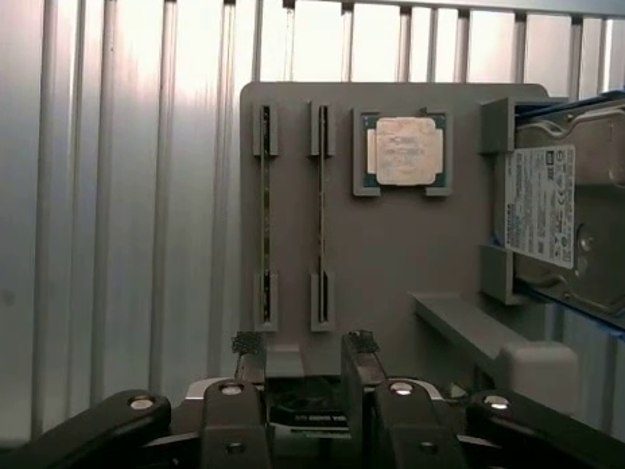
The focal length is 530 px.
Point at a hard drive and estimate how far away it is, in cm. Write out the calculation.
Pixel: (601, 221)
Edges: (599, 318), (604, 97)
Size in the image = √((604 − 599)² + (318 − 97)²) = 221 px
Real size ≈ 10.1 cm
Distance from the camera = focal length × real size / size in the image = 530 × 10.1 / 221 = 24.2 cm
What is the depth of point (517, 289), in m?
0.321
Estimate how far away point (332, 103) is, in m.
0.350
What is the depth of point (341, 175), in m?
0.351
